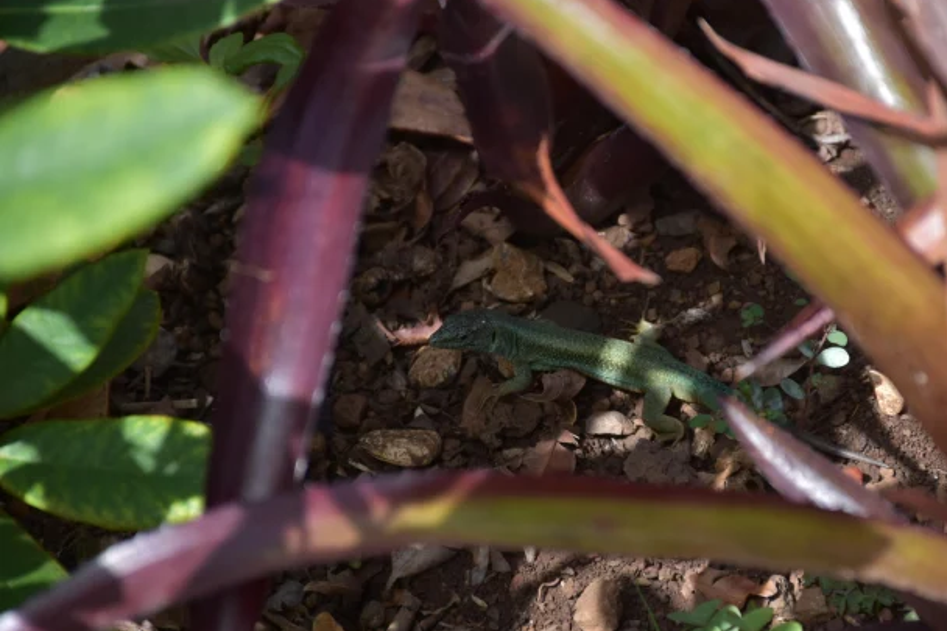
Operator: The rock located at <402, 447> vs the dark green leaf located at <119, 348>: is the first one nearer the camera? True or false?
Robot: False
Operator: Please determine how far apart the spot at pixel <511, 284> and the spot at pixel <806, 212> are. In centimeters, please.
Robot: Approximately 28.8 cm
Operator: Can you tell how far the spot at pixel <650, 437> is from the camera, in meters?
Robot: Approximately 0.584 m
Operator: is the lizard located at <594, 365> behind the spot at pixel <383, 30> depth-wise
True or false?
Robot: True
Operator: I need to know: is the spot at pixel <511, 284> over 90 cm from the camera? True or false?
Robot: False
